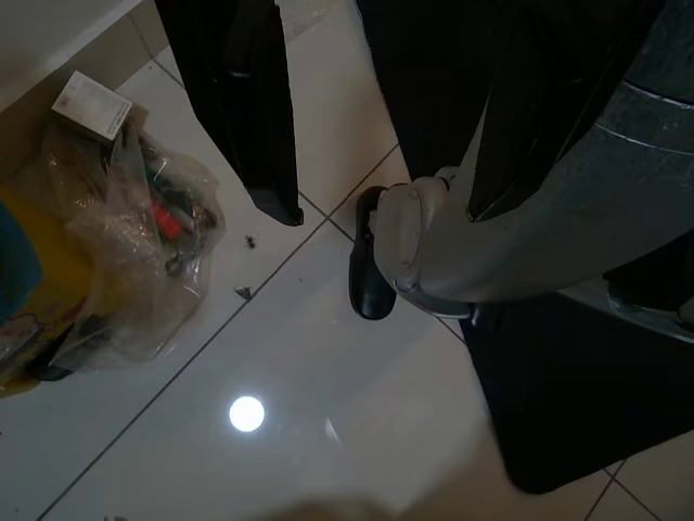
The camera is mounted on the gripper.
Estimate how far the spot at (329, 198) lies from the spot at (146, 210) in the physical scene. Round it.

25 centimeters

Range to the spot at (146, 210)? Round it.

52 centimeters

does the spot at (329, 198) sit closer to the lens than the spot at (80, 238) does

no

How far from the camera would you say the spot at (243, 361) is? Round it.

58 centimeters

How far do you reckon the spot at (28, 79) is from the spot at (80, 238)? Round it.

22 centimeters

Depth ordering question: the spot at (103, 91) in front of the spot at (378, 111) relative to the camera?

yes

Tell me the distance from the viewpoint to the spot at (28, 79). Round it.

49 centimeters

